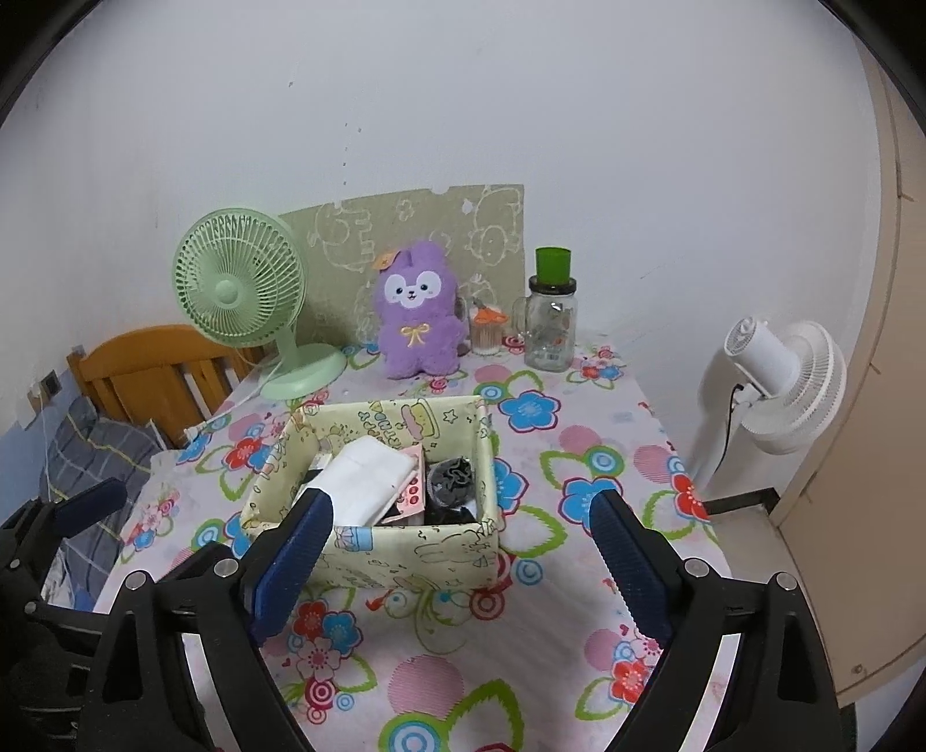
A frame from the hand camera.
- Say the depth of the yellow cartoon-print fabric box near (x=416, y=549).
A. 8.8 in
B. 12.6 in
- A. 8.8 in
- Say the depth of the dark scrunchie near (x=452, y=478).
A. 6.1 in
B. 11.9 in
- B. 11.9 in
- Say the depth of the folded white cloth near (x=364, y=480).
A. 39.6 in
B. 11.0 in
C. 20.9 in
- B. 11.0 in
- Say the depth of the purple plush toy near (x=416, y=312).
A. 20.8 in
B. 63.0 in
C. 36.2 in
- A. 20.8 in
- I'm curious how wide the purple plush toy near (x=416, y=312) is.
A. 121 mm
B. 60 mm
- A. 121 mm
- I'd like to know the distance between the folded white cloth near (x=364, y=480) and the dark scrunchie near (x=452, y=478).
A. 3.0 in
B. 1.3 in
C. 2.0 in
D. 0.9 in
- A. 3.0 in
